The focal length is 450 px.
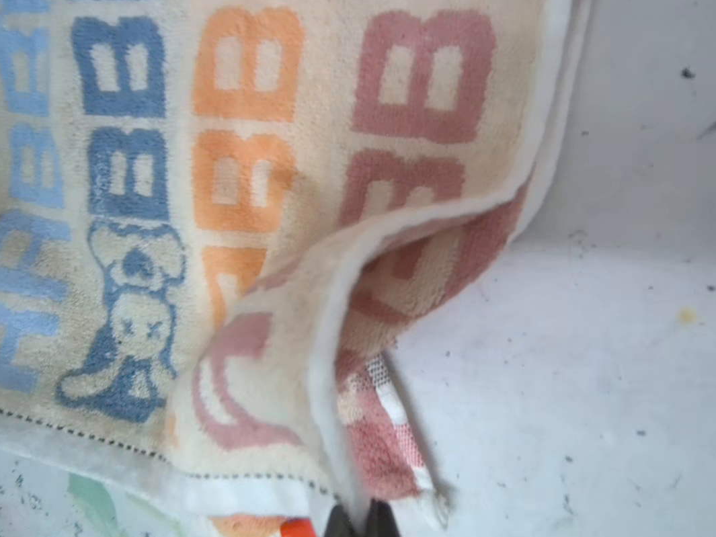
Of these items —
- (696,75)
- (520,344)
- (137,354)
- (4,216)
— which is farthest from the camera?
(4,216)

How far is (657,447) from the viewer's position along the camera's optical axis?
13.6 centimetres

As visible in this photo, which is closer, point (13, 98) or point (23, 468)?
point (13, 98)

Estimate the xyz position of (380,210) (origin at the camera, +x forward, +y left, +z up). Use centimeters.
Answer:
(14.7, -0.7, 1.7)

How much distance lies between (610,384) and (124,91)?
0.654 ft

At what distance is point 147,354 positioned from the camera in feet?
0.630

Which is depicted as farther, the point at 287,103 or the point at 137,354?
the point at 137,354

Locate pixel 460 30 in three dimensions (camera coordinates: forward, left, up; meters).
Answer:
(0.131, -0.030, 0.065)

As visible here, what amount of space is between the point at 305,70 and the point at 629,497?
0.165 meters

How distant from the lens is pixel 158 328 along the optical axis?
190mm

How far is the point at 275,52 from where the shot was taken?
15.3cm

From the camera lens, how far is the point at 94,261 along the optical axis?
0.655 feet

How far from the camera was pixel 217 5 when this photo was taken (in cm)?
15.7

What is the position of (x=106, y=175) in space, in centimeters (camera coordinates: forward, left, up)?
(18.9, 10.4, 3.6)

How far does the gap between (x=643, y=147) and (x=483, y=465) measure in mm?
108

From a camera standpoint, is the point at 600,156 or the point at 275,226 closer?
the point at 600,156

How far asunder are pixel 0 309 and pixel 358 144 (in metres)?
0.183

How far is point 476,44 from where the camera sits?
0.130m

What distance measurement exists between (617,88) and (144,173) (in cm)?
16.7

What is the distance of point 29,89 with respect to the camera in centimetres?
19.7

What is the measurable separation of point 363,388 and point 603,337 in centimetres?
8.1

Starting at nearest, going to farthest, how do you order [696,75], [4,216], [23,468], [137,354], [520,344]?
[696,75] < [520,344] < [137,354] < [4,216] < [23,468]

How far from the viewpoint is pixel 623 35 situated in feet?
0.402
